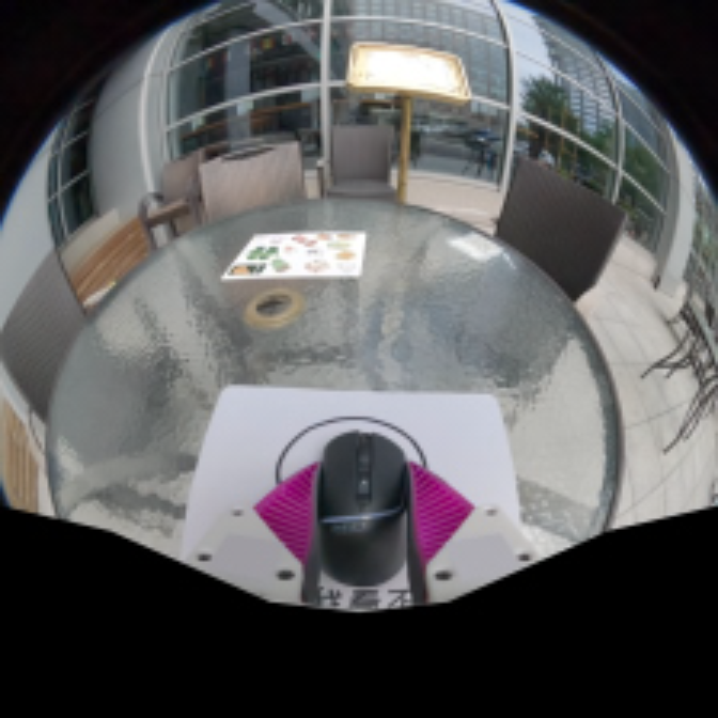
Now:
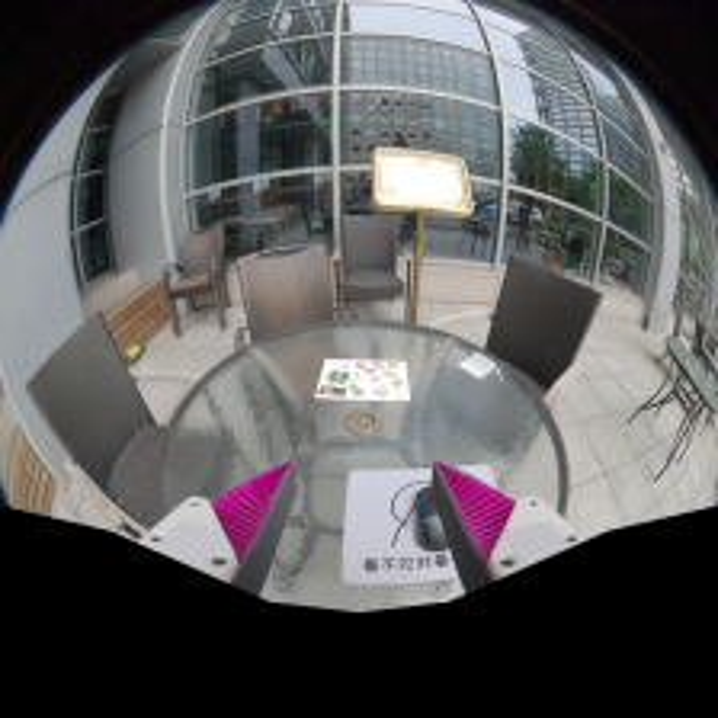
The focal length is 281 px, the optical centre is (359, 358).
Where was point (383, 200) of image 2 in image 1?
[358, 82]
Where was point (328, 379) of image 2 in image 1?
[247, 257]
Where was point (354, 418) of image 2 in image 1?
[263, 301]
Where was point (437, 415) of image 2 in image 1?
[404, 300]
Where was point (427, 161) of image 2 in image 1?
[416, 55]
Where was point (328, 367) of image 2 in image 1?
[254, 243]
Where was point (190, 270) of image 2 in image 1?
[169, 197]
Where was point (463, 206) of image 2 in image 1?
[458, 93]
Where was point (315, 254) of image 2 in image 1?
[287, 153]
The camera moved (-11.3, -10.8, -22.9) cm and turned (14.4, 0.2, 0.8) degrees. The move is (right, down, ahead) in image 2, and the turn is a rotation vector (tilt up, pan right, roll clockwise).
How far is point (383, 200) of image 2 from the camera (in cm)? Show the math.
In image 1: (358, 82)
Lens distortion: too large to triangulate
Depth ≈ 100.1 cm
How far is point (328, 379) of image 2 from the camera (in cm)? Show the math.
In image 1: (247, 257)
Lens distortion: too large to triangulate
Depth ≈ 68.6 cm
